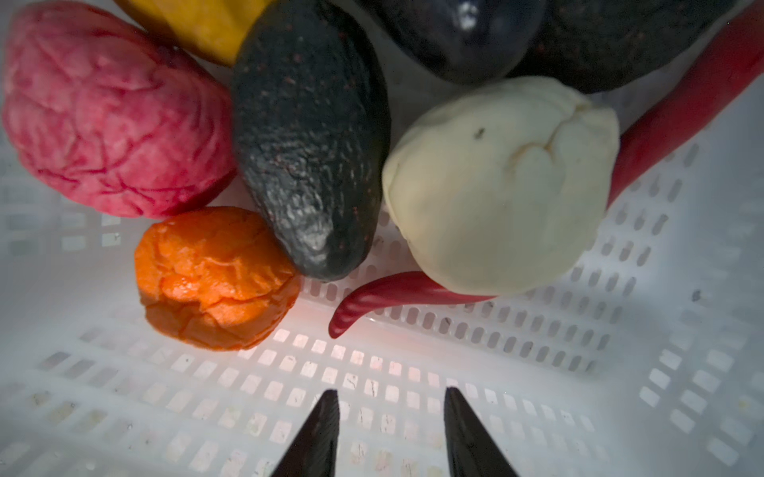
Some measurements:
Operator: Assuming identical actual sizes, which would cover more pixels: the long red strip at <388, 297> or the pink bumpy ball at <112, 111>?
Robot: The pink bumpy ball
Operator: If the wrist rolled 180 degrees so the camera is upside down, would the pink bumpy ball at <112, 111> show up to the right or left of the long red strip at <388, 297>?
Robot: Right
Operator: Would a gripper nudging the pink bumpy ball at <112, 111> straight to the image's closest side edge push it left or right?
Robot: Left
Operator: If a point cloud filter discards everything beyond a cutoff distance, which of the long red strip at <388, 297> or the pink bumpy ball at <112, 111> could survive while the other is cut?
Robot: The pink bumpy ball
